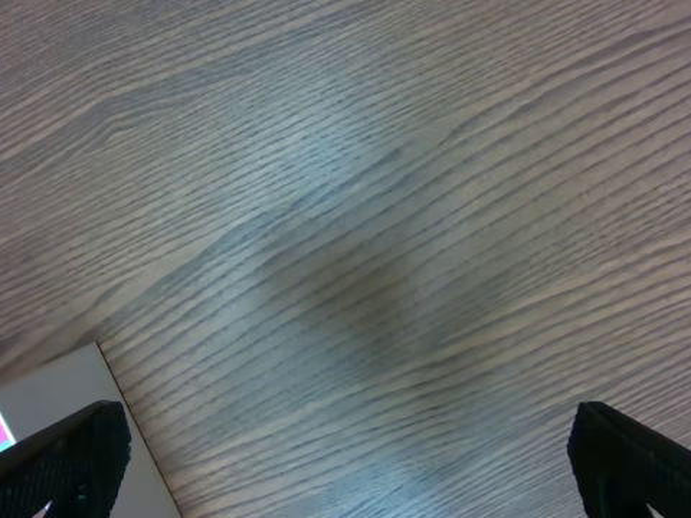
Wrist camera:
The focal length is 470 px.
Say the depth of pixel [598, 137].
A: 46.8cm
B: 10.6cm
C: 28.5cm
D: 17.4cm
C
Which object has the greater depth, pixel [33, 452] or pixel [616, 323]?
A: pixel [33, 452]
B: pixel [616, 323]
B
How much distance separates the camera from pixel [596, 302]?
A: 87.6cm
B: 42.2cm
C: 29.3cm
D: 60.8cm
C
